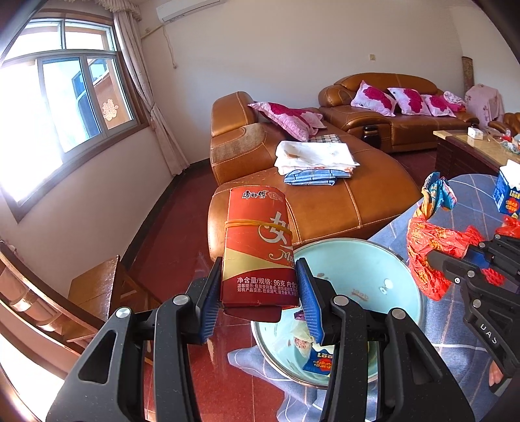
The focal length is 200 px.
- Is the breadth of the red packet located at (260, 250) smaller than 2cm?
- No.
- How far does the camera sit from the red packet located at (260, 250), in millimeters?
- 111mm from the camera.
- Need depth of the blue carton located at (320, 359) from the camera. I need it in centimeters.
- The depth is 26cm.
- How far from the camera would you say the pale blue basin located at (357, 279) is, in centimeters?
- 30cm, roughly.
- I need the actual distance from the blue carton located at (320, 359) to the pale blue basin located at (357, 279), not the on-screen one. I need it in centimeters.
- My estimate is 15cm.
